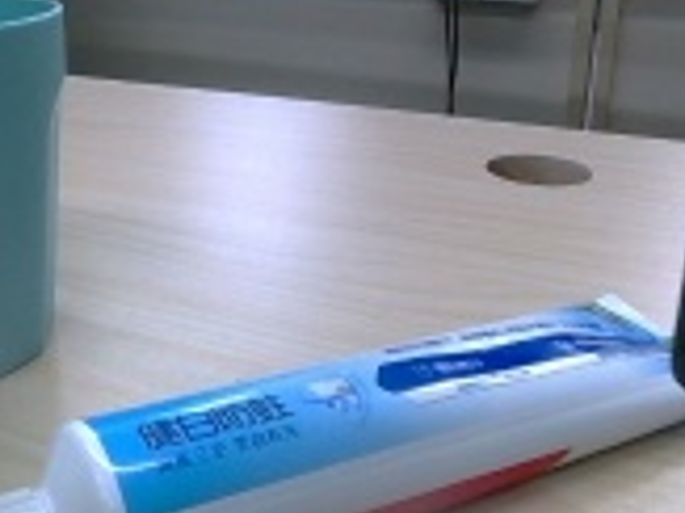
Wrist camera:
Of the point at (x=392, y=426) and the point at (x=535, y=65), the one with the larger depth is the point at (x=535, y=65).
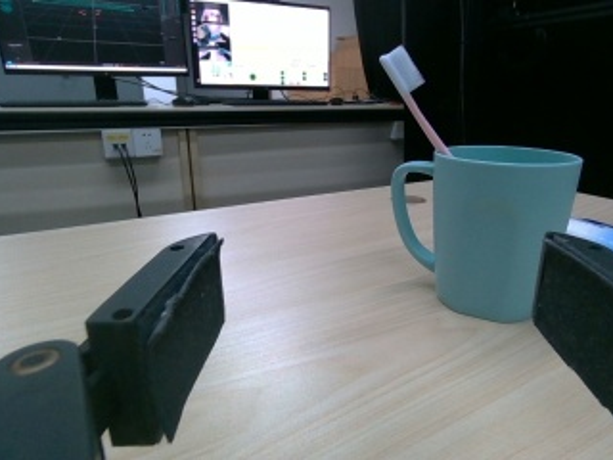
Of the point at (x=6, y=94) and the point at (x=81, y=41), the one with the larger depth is the point at (x=6, y=94).
